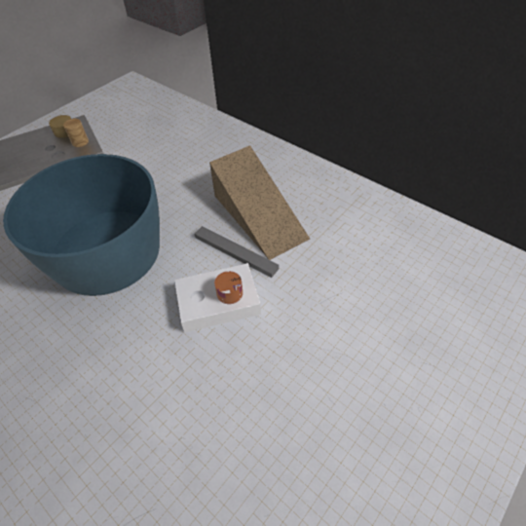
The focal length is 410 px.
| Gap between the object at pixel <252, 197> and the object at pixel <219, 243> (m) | 0.005 |
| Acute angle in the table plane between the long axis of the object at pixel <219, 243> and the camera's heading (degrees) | 54 |
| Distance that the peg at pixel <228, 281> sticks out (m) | 0.021 |
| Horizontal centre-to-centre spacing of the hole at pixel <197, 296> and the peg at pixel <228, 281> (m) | 0.035 |
